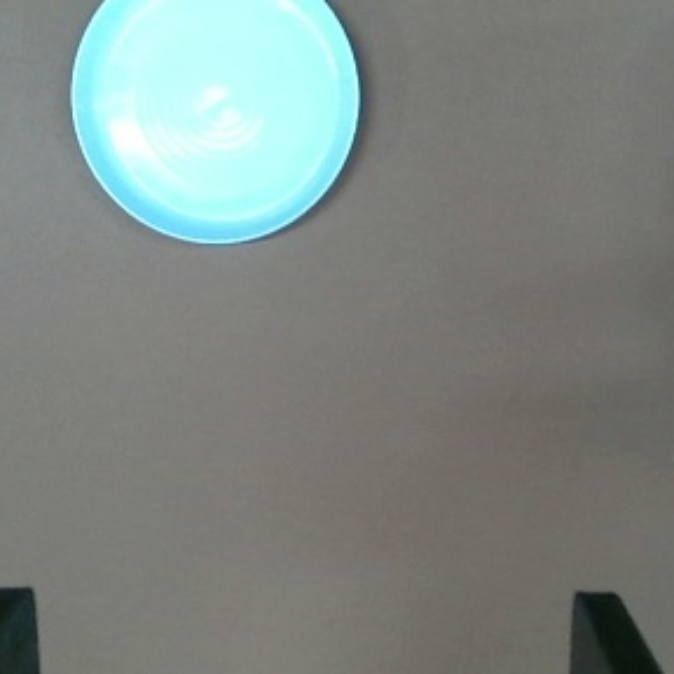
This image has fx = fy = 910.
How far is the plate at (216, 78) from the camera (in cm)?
58.5
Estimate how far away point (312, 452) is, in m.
0.622
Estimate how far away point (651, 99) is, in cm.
58.8
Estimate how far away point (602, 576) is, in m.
0.626
